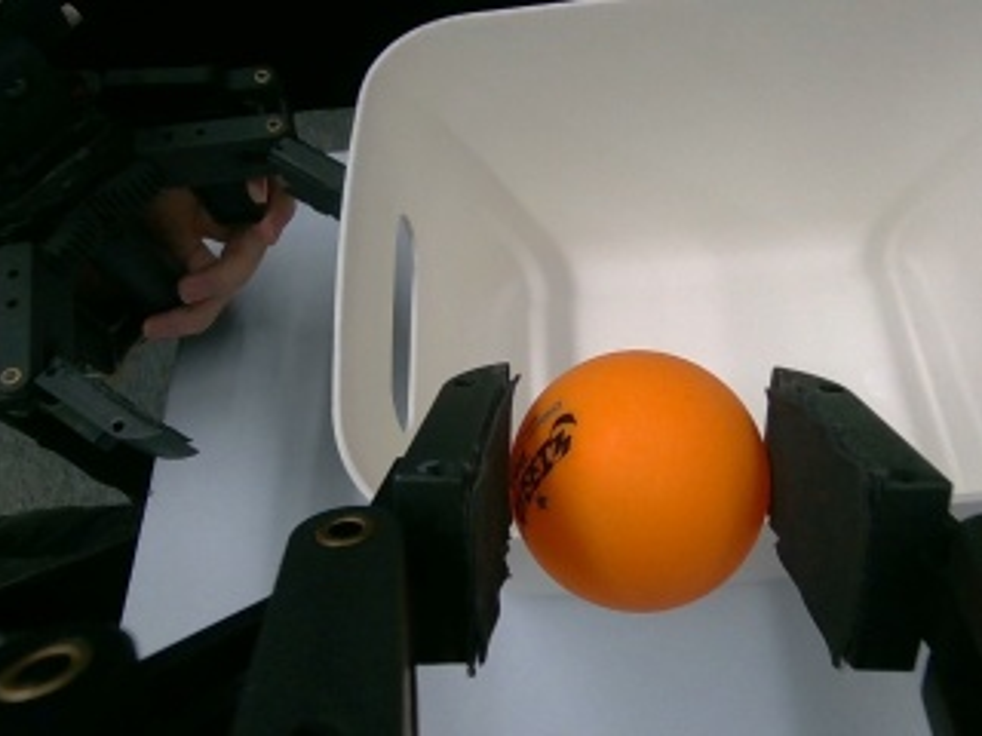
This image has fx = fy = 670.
Query: Does the orange ball @ column 639, row 479 measure less than 54 millimeters from side to side? Yes or no?
Result: yes
Query: Between the orange ball @ column 639, row 479 and the white bin @ column 780, row 170, how far is it?
Result: 262 millimeters
